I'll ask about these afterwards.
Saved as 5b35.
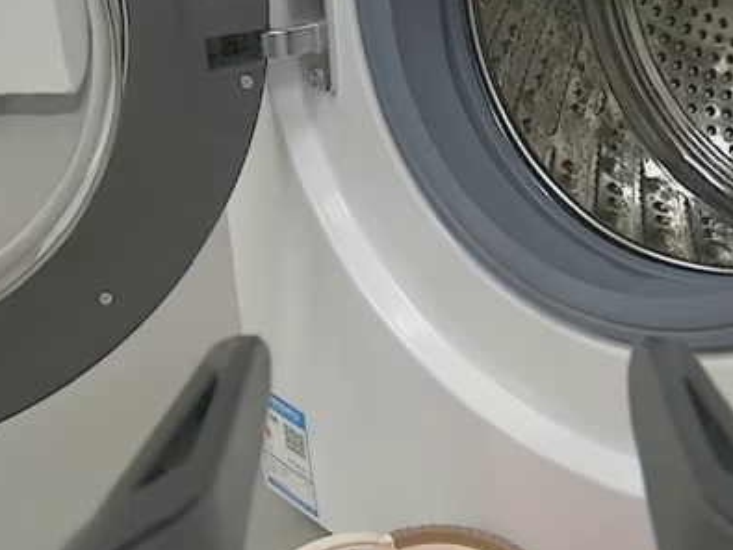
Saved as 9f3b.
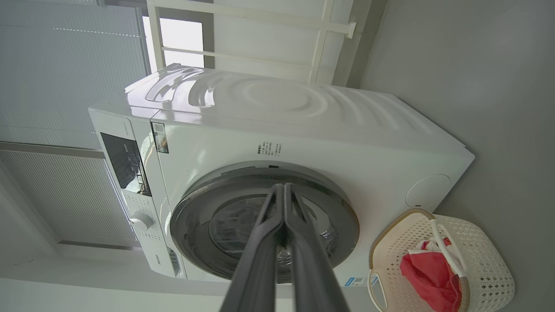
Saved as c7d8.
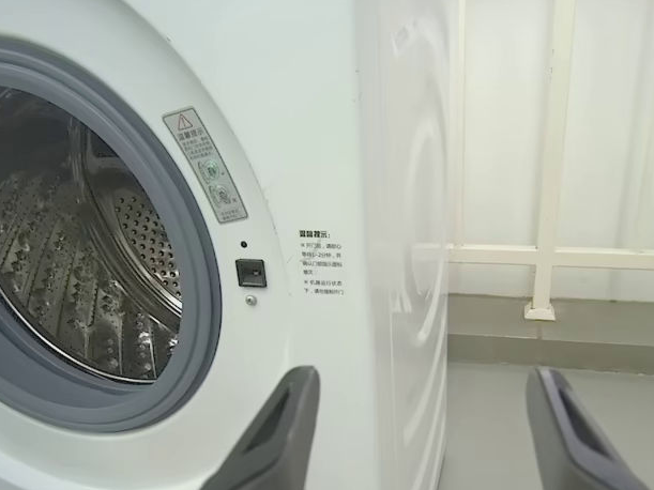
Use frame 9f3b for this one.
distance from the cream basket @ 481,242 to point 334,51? 105 centimetres
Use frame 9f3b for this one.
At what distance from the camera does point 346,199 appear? 44 centimetres
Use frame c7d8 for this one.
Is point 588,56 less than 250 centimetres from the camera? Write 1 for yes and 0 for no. 1
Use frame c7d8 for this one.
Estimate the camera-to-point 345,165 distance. 34 centimetres
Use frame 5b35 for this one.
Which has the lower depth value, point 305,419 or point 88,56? point 88,56
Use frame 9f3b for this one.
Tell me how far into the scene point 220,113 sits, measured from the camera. 43 centimetres
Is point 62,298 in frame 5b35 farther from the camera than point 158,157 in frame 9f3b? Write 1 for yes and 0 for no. 1
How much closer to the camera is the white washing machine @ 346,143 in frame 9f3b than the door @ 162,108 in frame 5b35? 9 centimetres
